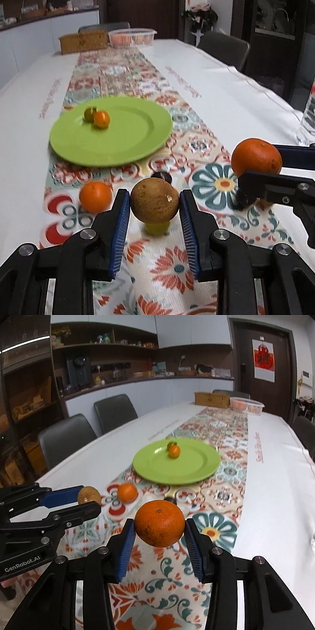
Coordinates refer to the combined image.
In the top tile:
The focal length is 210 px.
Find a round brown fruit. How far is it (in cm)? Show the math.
Position in the image: (154, 199)
Endpoints: (130, 200), (178, 200)
Size in the image = 178 - 130 = 48 px
Real size ≈ 2.6 cm
Depth = focal length · real size / size in the image = 210 · 2.6 / 48 = 11.4 cm
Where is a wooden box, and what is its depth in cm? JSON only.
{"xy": [83, 42], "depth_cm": 93.8}
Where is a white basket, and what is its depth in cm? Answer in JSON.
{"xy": [131, 37], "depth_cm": 94.0}
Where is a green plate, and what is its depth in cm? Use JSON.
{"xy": [136, 143], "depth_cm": 33.8}
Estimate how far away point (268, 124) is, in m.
0.40
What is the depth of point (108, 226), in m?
0.09
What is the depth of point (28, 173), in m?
0.28
